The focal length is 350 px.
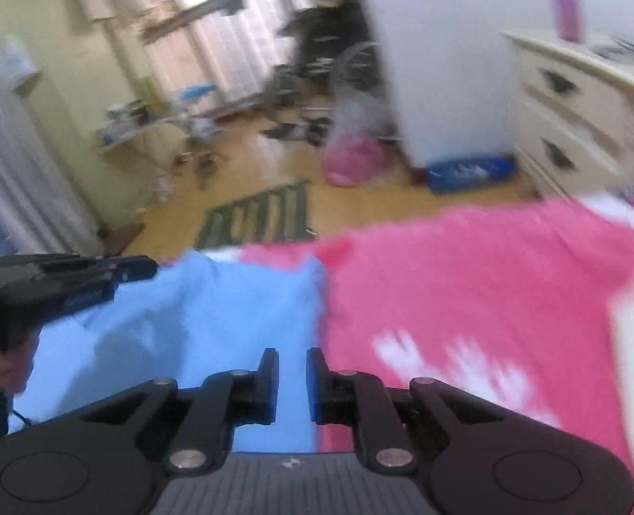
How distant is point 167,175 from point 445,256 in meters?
2.13

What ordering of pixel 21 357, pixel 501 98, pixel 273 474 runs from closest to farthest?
pixel 273 474 → pixel 21 357 → pixel 501 98

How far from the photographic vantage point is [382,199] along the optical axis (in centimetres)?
121.2

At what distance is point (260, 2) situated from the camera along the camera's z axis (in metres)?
2.11

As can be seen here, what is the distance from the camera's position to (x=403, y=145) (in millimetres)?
1200

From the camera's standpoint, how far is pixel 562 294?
17.4 cm

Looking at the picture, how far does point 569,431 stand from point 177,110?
1.79 meters

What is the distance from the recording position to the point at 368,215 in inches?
45.65

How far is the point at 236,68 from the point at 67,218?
179.6 centimetres

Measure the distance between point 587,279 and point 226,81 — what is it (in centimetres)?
292.2

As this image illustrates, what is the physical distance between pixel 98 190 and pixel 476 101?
1.81 metres

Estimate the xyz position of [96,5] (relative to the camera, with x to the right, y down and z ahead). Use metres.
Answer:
(-1.279, -1.545, 1.386)

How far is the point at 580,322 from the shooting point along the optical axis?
156 mm

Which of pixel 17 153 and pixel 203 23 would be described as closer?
pixel 17 153

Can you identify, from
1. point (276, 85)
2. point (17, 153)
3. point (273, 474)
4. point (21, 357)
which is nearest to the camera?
point (273, 474)

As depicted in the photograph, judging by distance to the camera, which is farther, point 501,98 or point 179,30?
point 179,30

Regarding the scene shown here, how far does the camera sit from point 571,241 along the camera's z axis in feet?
0.65

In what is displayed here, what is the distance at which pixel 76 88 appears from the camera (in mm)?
1415

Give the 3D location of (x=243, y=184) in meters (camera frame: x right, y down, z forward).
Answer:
(-0.358, -0.360, 1.677)

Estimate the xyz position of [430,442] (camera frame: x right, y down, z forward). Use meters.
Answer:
(0.026, 0.041, 0.068)

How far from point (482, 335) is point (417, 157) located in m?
1.09

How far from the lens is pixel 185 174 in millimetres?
2108

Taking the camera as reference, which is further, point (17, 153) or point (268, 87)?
point (268, 87)
